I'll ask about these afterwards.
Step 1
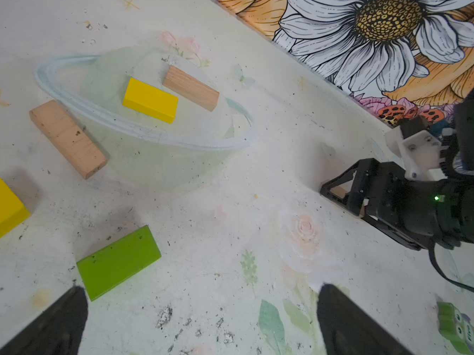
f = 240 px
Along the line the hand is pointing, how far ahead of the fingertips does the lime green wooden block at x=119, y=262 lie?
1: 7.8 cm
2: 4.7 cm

1

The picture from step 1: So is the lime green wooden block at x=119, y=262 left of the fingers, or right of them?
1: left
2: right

1

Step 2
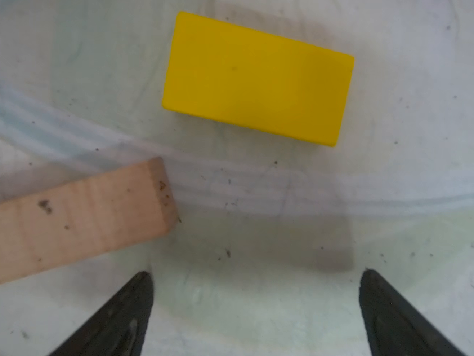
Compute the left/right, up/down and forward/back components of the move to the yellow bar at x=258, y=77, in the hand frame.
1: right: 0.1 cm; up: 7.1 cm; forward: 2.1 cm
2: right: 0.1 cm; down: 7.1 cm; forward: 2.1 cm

1

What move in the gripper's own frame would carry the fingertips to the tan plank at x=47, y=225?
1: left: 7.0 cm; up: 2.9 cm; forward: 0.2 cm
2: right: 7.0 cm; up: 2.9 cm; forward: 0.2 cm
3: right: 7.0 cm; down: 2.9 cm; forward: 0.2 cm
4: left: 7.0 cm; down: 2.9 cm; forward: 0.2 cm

1

